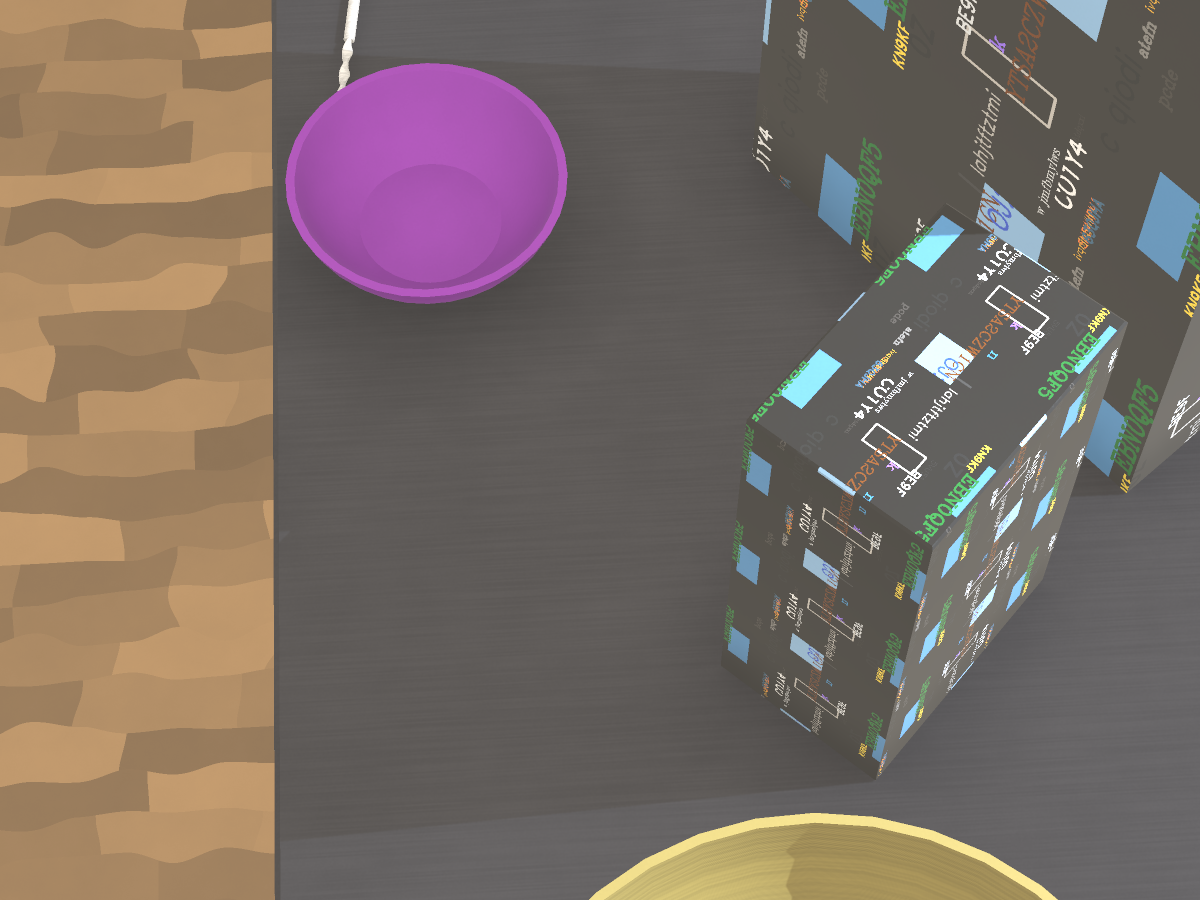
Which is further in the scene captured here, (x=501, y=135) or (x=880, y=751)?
(x=501, y=135)

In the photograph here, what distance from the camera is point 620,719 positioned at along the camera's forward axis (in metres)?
0.878

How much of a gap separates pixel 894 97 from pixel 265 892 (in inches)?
35.14

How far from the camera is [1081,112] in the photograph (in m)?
0.797

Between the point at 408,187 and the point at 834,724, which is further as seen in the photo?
the point at 408,187

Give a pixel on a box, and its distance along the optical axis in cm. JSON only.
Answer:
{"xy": [911, 485], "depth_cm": 73.4}

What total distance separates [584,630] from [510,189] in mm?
170

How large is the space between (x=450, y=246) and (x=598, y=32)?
11.0 centimetres

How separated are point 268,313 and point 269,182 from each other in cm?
10.5

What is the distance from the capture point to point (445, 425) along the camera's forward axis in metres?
0.930

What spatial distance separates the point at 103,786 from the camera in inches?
65.48

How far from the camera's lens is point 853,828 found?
78.4cm

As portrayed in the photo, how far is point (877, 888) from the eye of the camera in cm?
80.4

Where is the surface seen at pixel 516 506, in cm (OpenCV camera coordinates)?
(-2.8, 1.9, 91.5)

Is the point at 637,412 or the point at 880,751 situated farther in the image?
the point at 637,412

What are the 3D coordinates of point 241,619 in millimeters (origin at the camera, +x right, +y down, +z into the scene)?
(-225, 106, 1717)

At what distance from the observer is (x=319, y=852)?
2.810ft

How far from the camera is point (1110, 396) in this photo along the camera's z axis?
88.6cm
